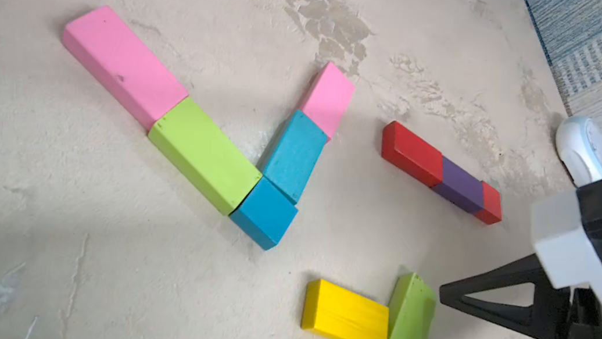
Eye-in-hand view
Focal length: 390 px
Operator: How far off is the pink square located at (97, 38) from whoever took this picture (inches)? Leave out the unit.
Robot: 7.9
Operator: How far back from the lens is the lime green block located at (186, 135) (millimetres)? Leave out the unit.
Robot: 212
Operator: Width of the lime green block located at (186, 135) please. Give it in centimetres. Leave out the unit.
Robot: 3.1
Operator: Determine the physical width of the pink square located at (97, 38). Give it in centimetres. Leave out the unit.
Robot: 3.1
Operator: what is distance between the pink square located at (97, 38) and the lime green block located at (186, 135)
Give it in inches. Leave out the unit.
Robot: 2.4
